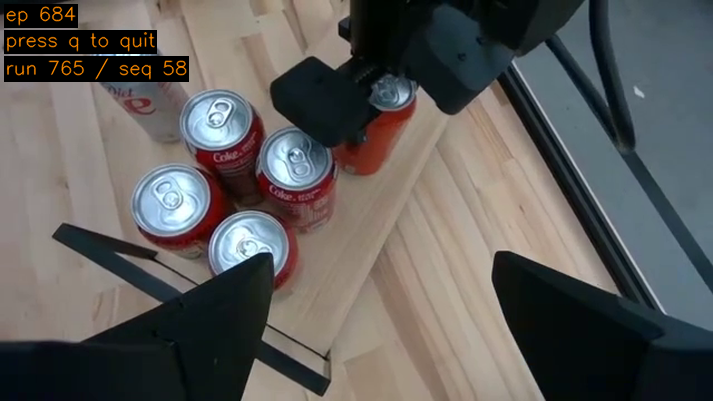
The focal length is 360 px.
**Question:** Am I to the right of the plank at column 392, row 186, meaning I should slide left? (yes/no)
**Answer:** No

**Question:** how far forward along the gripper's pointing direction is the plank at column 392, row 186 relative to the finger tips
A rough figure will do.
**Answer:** 12 inches

